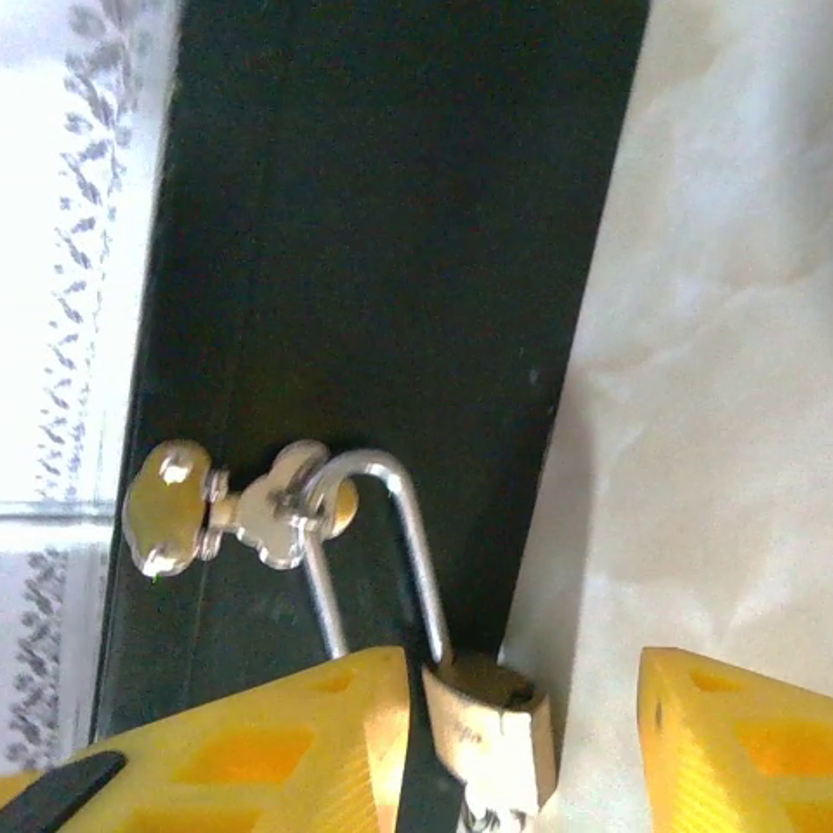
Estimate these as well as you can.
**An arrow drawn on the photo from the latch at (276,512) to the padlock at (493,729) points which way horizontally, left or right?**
right

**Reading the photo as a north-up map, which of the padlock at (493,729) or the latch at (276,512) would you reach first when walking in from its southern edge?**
the padlock

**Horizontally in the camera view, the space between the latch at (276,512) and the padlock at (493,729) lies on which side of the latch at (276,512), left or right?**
right

